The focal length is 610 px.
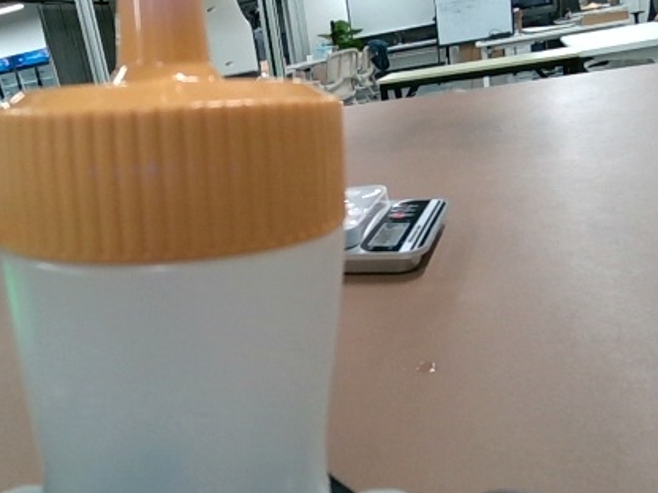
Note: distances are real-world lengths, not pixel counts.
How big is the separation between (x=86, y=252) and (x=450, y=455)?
8.78 inches

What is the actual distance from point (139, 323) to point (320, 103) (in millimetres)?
36

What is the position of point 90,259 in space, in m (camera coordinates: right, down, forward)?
(-0.028, 0.002, 0.070)

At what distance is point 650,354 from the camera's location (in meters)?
0.32

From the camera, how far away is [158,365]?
0.244ft

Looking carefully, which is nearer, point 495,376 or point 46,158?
point 46,158

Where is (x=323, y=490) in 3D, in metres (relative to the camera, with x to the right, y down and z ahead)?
(-0.001, 0.044, 0.112)

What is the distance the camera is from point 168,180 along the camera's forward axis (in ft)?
0.23

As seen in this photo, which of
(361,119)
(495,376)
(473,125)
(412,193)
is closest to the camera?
(495,376)

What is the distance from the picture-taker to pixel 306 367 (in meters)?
0.09

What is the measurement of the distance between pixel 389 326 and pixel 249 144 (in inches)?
12.56

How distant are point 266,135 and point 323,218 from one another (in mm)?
15

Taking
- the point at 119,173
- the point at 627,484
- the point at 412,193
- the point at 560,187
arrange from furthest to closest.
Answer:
the point at 412,193
the point at 560,187
the point at 627,484
the point at 119,173

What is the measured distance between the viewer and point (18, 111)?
2.72 inches

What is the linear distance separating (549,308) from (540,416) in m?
0.11

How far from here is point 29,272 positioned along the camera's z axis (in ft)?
0.24

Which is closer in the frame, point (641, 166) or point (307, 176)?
point (307, 176)

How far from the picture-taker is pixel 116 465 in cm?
7.8

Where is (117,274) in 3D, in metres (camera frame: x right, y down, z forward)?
(-0.025, 0.003, 0.071)

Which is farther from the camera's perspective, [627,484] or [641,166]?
[641,166]

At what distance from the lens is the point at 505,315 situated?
377mm

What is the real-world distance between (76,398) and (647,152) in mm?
750

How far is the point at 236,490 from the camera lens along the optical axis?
0.08m
